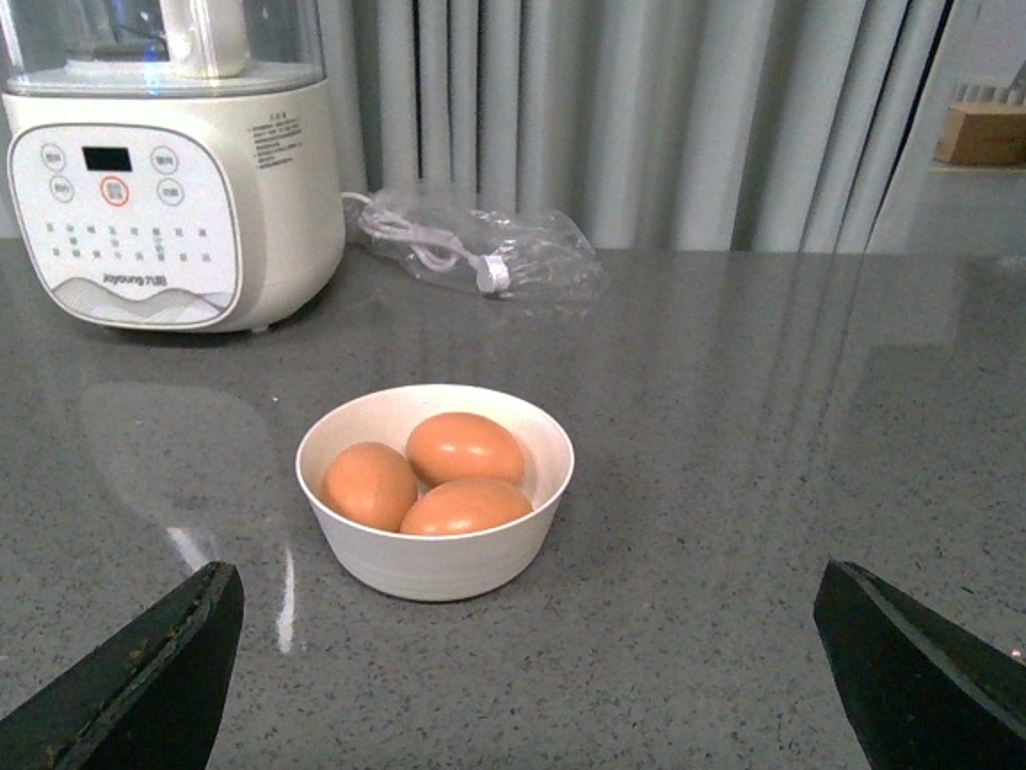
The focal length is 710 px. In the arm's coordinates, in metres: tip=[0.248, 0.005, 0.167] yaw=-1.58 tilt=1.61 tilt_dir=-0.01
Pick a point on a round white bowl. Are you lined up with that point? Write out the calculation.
Round white bowl: at (436, 561)
Spot straight below the gripper: below the image
Gap right in the image ≈ -0.019 m
Gap up in the image ≈ 0.134 m
Image right, in the arm's axes = (cos(yaw), sin(yaw)) = (cos(-1.58), sin(-1.58)) = (-0.009, -1.000)
Image up, in the arm's axes = (-sin(yaw), cos(yaw)) = (1.000, -0.009)
Move = gap right * image right + gap up * image up = -0.019 * (-0.009, -1.000) + 0.134 * (1.000, -0.009) = (0.134, 0.018) m
Goal = tip + move = (0.248, 0.005) + (0.134, 0.018) = (0.382, 0.023) m
Distance to move = sqrt(0.134^2 + 0.018^2) = 0.135 m
Lined up (within 0.02 m)? 0.135 >= 0.02, so no
